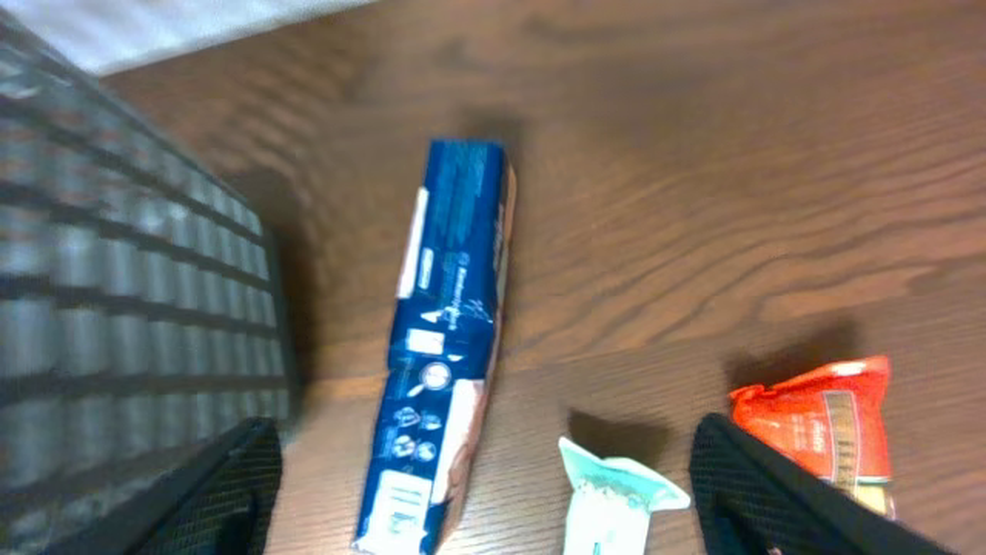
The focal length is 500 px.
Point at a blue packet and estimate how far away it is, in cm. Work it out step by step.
Pixel: (453, 272)
Edge pixels: (390, 341), (493, 359)
Size in the image = √((493 − 390)² + (359 − 341)²) = 105 px
Real size ≈ 6.7 cm
Distance from the camera = focal length × real size ÷ size in the image = 500 × 6.7 ÷ 105 = 31.9 cm
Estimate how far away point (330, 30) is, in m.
0.454
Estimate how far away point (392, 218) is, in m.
0.412
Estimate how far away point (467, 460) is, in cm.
33.4
